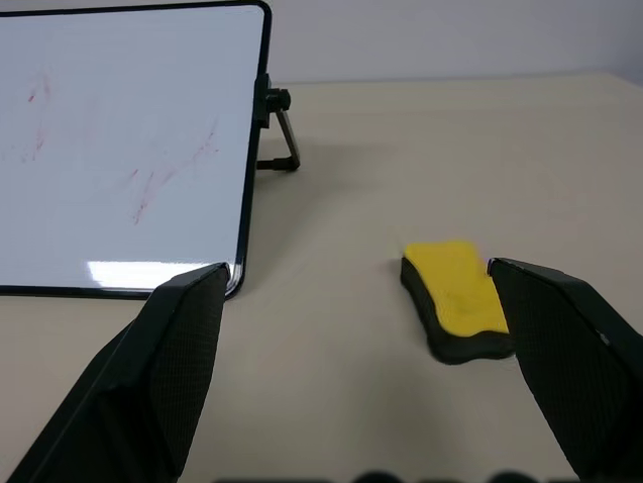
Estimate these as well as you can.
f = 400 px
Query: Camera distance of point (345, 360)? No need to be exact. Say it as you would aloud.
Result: twenty-one centimetres
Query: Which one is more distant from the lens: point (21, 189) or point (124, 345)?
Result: point (21, 189)
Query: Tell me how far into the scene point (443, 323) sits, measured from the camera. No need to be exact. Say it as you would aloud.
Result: nineteen centimetres
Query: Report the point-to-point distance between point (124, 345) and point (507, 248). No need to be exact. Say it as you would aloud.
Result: twenty-five centimetres
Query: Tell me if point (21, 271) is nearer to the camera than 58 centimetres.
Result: yes
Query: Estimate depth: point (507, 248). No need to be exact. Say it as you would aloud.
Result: twenty-six centimetres
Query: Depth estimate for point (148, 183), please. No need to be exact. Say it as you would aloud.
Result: twenty-five centimetres
